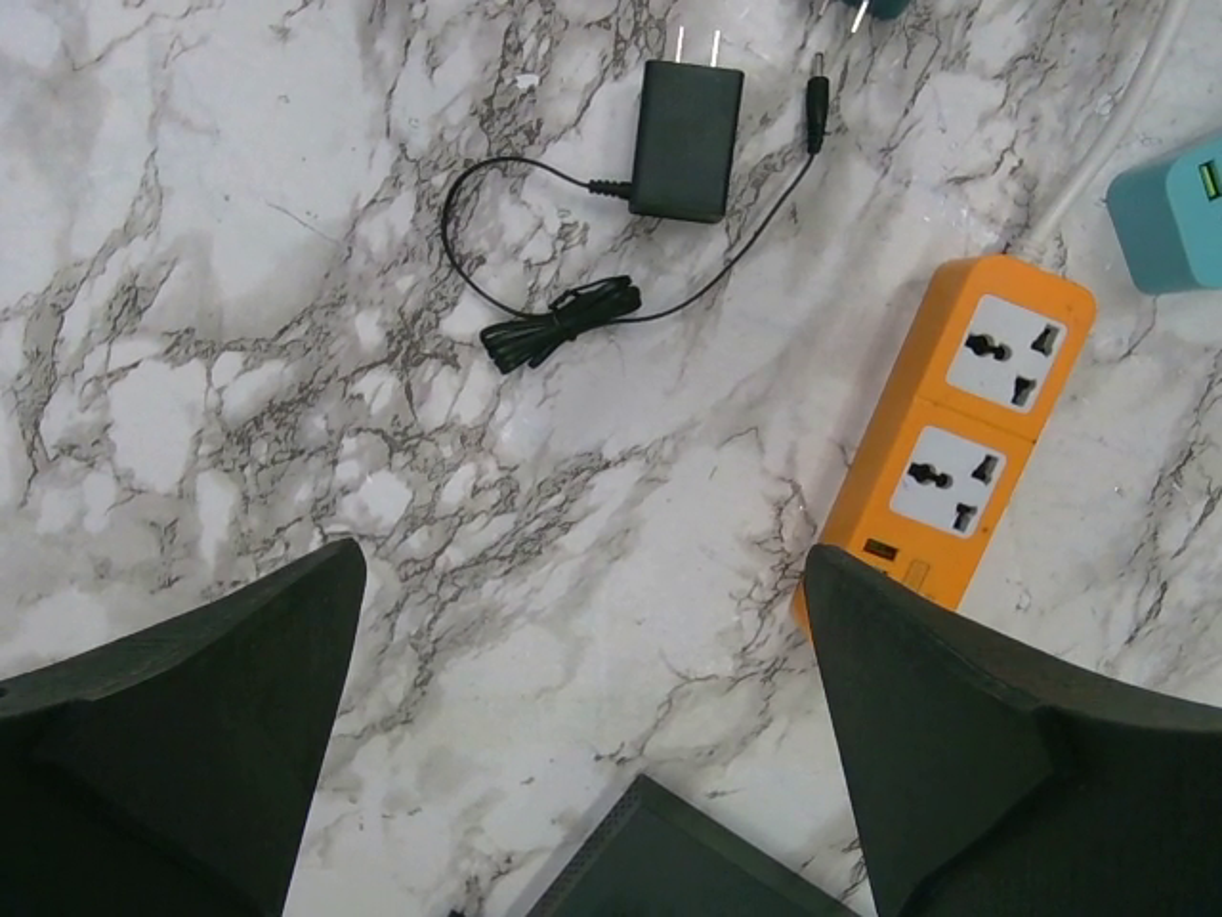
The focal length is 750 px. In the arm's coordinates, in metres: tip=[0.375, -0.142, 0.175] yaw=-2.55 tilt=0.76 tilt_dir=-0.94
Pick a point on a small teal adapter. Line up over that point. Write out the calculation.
Small teal adapter: pixel (1165, 205)
Where the gripper would land: (615, 468)
Error right in the picture ~ 0.194 m
Error up in the picture ~ 0.096 m
Picture right, in the arm's axes = (cos(yaw), sin(yaw)) = (cos(-2.55), sin(-2.55)) = (-0.830, -0.558)
Picture up, in the arm's axes = (-sin(yaw), cos(yaw)) = (0.558, -0.830)
Move = error right * picture right + error up * picture up = 0.194 * (-0.830, -0.558) + 0.096 * (0.558, -0.830) = (-0.107, -0.188) m
Goal = tip + move = (0.375, -0.142) + (-0.107, -0.188) = (0.268, -0.330) m
Length of the move = sqrt((-0.107)**2 + (-0.188)**2) = 0.216 m
Lined up before the move (within 0.02 m)? 0.216 >= 0.02, so no
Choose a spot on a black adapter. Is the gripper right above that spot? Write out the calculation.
Black adapter: pixel (690, 100)
Where the gripper would land: (615, 468)
Error right in the picture ~ 0.027 m
Error up in the picture ~ 0.132 m
Picture right, in the arm's axes = (cos(yaw), sin(yaw)) = (cos(-2.55), sin(-2.55)) = (-0.830, -0.558)
Picture up, in the arm's axes = (-sin(yaw), cos(yaw)) = (0.558, -0.830)
Move = error right * picture right + error up * picture up = 0.027 * (-0.830, -0.558) + 0.132 * (0.558, -0.830) = (0.051, -0.125) m
Goal = tip + move = (0.375, -0.142) + (0.051, -0.125) = (0.426, -0.267) m
Length of the move = sqrt(0.051**2 + (-0.125)**2) = 0.135 m
Lined up (within 0.02 m)? 0.135 >= 0.02, so no
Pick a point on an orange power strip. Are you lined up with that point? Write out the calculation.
Orange power strip: pixel (999, 333)
Where the gripper would land: (615, 468)
Error right in the picture ~ 0.137 m
Error up in the picture ~ 0.052 m
Picture right, in the arm's axes = (cos(yaw), sin(yaw)) = (cos(-2.55), sin(-2.55)) = (-0.830, -0.558)
Picture up, in the arm's axes = (-sin(yaw), cos(yaw)) = (0.558, -0.830)
Move = error right * picture right + error up * picture up = 0.137 * (-0.830, -0.558) + 0.052 * (0.558, -0.830) = (-0.085, -0.120) m
Goal = tip + move = (0.375, -0.142) + (-0.085, -0.120) = (0.290, -0.262) m
Length of the move = sqrt((-0.085)**2 + (-0.120)**2) = 0.147 m
Lined up (within 0.02 m)? 0.147 >= 0.02, so no
